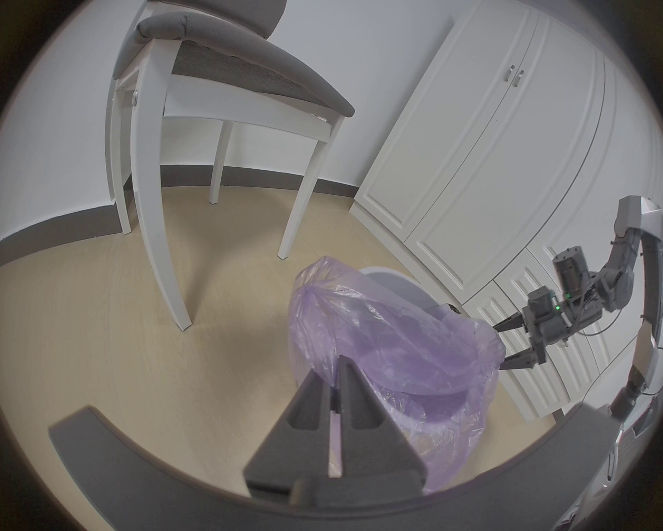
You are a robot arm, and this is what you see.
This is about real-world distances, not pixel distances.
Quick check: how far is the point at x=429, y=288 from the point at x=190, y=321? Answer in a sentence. It's about 90.6 centimetres.
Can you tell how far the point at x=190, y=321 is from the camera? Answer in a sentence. I'd say 28.8 centimetres.
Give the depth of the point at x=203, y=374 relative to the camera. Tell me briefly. Somewhere near 24.9 centimetres.
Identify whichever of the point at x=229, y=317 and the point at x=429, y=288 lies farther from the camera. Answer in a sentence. The point at x=429, y=288 is the farther one.
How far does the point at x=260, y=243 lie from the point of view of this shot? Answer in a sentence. That's 55.6 centimetres.
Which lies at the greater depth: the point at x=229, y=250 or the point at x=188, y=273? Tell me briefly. The point at x=229, y=250, by depth.
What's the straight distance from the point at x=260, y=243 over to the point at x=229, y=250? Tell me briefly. Roughly 10.9 centimetres in a straight line.
